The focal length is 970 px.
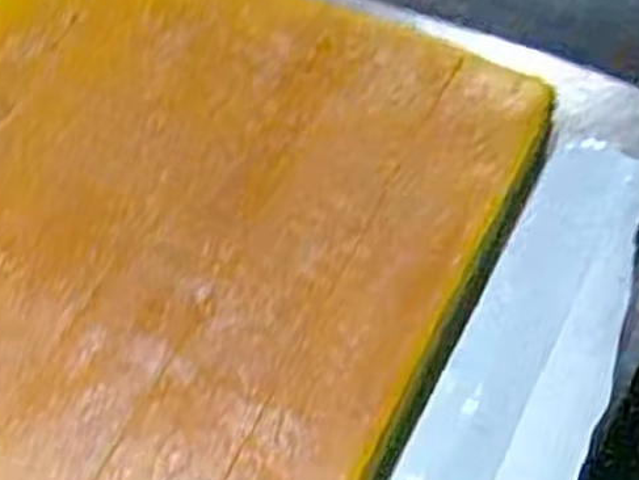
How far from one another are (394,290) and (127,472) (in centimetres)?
20.3

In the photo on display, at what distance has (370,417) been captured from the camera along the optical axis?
1.963 ft

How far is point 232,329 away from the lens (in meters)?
0.62

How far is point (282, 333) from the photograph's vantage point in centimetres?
62.7

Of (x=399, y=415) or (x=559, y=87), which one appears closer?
(x=399, y=415)

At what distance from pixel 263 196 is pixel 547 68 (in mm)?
221

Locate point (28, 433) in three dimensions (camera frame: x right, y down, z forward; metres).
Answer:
(-0.180, 0.120, 0.598)

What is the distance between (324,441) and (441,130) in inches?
8.67

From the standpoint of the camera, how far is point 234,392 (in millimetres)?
595

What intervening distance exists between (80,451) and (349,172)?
0.824 ft

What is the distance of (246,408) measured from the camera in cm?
58.6

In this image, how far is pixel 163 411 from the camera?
0.60 m

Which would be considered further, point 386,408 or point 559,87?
point 559,87

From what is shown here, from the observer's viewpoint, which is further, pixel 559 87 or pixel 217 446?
pixel 559 87

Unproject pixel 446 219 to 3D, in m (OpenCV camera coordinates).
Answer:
(0.085, -0.013, 0.643)

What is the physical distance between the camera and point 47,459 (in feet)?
1.93

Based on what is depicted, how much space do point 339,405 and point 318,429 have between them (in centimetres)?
2.1

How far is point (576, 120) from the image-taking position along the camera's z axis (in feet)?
2.22

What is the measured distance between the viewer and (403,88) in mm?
658

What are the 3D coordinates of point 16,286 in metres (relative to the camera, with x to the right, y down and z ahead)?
(-0.199, 0.031, 0.642)

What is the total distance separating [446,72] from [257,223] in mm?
162
